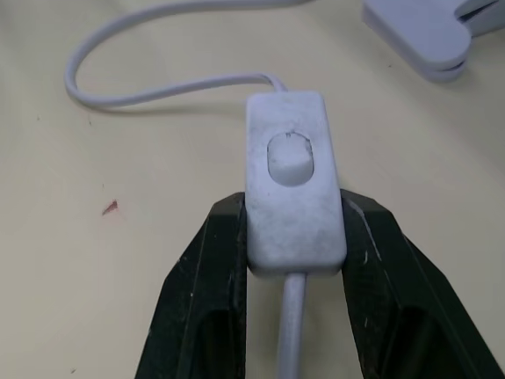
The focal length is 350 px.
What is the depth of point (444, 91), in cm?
18.1
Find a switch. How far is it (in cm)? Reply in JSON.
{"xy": [292, 178], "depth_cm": 8.7}
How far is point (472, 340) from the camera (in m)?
0.057
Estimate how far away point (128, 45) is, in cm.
19.2
